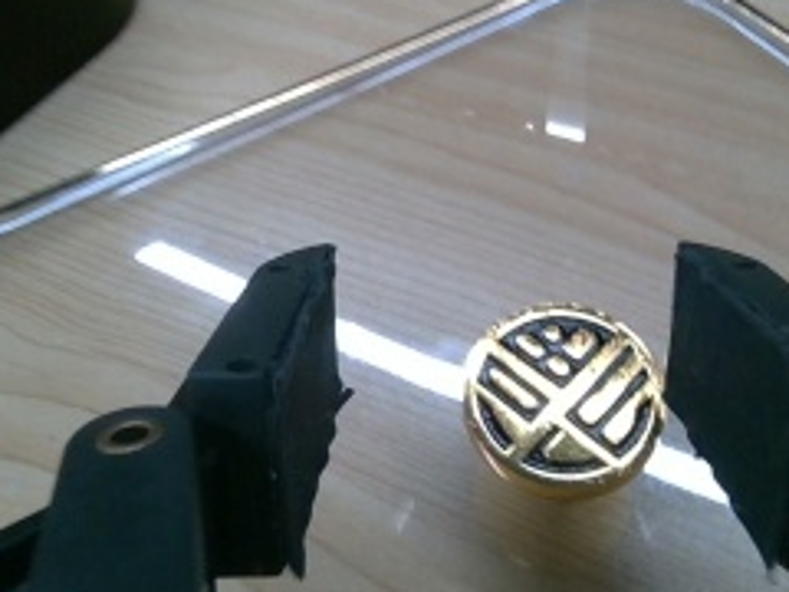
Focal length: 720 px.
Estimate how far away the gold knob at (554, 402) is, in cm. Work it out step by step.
Actual size: about 3.1 cm
Edge pixels: (465, 402), (662, 402)
Apparent size = 662 - 465 = 197 px
Distance = focal length * actual size / apparent size = 720 * 3.1 / 197 = 11.3 cm
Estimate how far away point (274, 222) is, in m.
0.183
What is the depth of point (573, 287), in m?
0.164
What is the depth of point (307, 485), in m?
0.078
